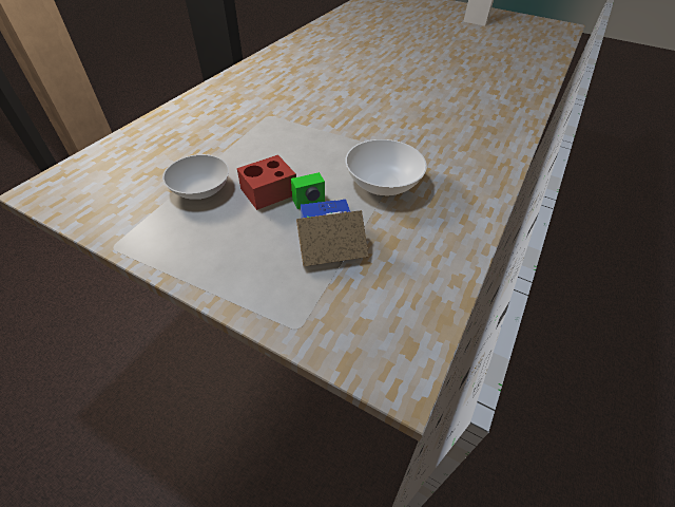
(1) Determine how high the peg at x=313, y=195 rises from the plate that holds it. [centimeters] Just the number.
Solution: 1.2
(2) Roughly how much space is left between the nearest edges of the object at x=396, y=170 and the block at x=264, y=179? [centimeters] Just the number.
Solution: 10.8
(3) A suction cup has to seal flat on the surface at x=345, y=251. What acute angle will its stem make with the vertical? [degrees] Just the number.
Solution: 41
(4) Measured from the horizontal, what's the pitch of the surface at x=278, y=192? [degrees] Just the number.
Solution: 90
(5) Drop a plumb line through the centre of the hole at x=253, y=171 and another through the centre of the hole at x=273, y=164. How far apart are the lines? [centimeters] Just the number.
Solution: 4.5
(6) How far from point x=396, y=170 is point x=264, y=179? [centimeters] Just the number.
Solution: 30.6
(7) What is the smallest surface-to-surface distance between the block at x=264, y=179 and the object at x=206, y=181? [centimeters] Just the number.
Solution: 1.9
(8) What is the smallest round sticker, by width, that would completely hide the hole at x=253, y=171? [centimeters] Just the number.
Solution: 4.0
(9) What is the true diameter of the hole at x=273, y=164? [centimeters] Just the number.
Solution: 2.7
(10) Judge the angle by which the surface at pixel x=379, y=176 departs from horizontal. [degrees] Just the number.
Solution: 1
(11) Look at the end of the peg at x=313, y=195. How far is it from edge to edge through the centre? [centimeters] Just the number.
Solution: 2.8
